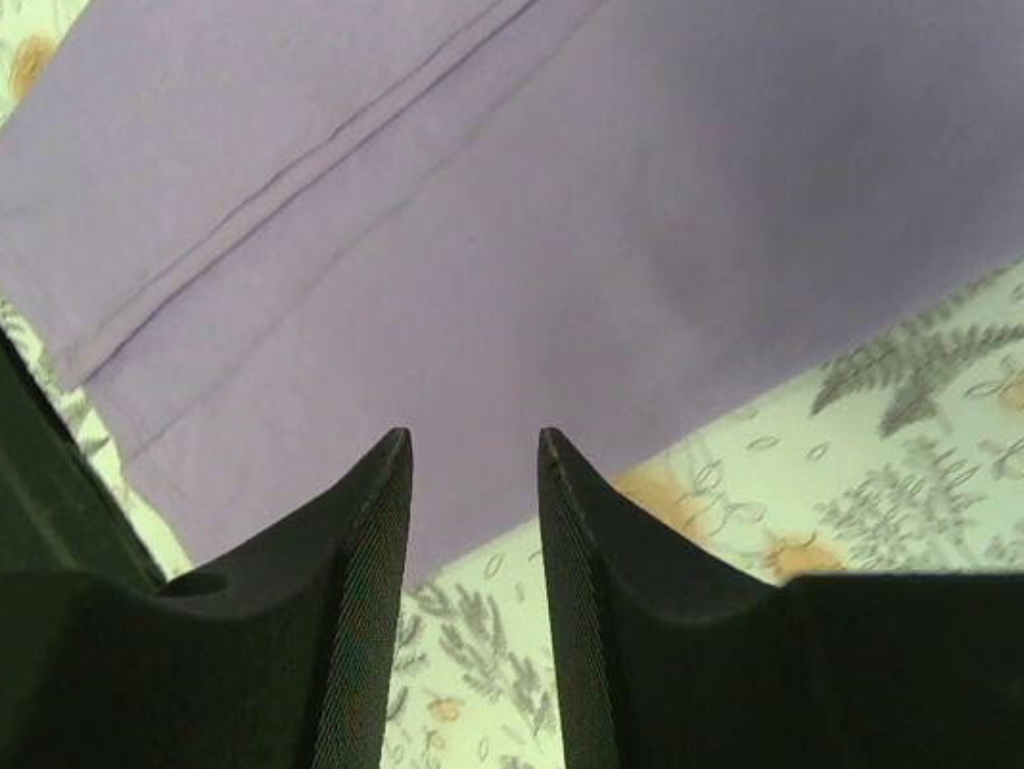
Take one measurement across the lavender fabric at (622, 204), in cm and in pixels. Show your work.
Real span ~ 13.1 cm
Opposite edges: (520, 12), (731, 406)
Apparent span = sqrt((731 - 520)**2 + (406 - 12)**2) = 447 px
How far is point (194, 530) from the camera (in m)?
0.349
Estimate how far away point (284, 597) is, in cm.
6.9
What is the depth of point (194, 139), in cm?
28.2
